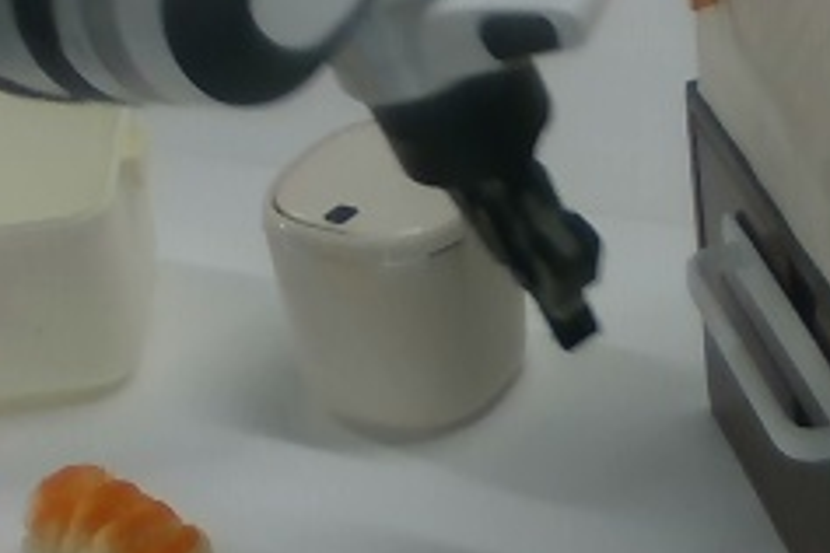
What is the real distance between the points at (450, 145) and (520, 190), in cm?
4.0
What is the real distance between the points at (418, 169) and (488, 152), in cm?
3.4
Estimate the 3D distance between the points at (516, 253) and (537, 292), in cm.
2.7
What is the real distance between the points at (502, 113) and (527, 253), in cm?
9.1
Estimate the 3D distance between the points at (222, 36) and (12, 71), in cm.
11.7
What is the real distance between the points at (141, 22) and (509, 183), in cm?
20.8
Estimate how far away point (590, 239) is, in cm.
91.9
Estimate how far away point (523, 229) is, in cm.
93.0
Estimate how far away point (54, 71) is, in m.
0.83
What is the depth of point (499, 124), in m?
0.90
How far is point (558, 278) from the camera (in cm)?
91.9
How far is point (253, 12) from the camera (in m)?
0.77
